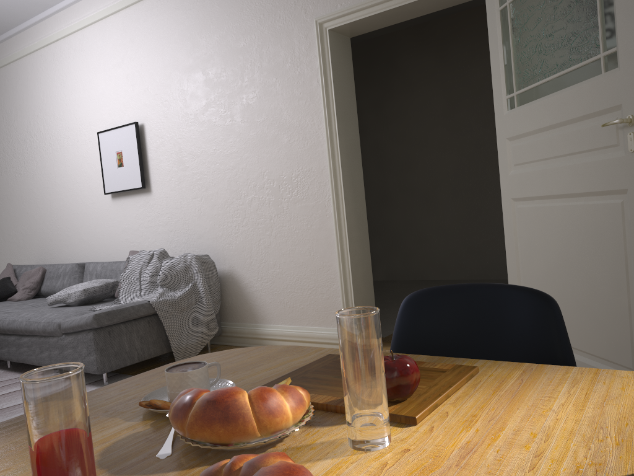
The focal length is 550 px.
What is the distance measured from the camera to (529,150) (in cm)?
270

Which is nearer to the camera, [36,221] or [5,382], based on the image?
[5,382]

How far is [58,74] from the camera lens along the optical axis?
5420 millimetres

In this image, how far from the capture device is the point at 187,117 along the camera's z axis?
14.6ft

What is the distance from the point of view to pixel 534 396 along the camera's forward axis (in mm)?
665

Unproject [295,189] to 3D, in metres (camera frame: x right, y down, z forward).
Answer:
(-0.31, -0.34, 3.89)

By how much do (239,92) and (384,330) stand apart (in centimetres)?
218

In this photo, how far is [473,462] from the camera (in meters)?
0.51

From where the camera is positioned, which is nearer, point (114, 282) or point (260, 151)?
point (260, 151)

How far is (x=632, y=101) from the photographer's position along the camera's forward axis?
1.99 metres

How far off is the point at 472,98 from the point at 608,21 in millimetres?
4555

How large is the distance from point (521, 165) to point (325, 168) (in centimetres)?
139

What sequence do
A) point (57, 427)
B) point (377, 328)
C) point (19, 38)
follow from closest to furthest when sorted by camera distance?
point (57, 427), point (377, 328), point (19, 38)

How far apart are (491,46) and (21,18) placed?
4.88 meters

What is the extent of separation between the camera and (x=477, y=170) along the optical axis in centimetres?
659

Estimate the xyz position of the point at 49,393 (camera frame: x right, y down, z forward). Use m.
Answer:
(-0.22, 0.12, 0.42)

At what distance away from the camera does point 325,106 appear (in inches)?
144

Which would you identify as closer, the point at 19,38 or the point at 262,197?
the point at 262,197

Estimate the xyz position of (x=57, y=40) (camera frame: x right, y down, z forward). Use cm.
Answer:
(-275, -193, 536)

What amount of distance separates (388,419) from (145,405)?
1.13ft

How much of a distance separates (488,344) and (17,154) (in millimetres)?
6302

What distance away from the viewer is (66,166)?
5497 mm

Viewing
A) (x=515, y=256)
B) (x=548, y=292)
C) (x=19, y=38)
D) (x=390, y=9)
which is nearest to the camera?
(x=548, y=292)
